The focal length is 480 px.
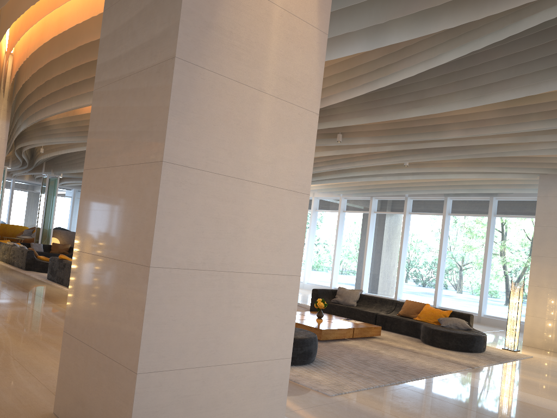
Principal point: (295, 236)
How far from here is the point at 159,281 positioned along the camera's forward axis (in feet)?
9.41

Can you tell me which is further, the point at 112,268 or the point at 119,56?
the point at 119,56

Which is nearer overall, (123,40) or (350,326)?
(123,40)

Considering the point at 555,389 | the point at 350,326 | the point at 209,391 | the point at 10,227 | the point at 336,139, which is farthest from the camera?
the point at 10,227

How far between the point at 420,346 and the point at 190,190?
651 cm

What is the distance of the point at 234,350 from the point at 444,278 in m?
12.1

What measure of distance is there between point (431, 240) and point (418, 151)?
232 inches

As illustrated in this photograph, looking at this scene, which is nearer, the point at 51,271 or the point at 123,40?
the point at 123,40

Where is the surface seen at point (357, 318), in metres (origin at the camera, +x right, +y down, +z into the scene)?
(1.33, 1.74, 10.27)

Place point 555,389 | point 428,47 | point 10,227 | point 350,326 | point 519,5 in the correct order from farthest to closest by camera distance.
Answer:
point 10,227 > point 350,326 > point 555,389 > point 428,47 > point 519,5

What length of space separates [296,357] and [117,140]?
359 centimetres

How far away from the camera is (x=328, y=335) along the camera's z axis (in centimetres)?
779

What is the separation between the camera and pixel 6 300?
8418 millimetres

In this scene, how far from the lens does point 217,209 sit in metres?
3.12

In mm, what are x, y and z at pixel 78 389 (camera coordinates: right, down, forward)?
(-1527, 1076, 3393)

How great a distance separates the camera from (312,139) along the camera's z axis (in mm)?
3683

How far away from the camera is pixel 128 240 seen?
3060 mm

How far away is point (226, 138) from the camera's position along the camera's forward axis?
3.14 m

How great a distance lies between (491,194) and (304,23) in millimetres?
11133

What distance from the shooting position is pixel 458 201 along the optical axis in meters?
14.3

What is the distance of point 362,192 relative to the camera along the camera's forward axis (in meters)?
16.5

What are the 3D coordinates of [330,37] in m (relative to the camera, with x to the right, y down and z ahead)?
(0.35, -1.99, 4.80)

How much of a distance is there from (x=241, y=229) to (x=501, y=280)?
11613mm
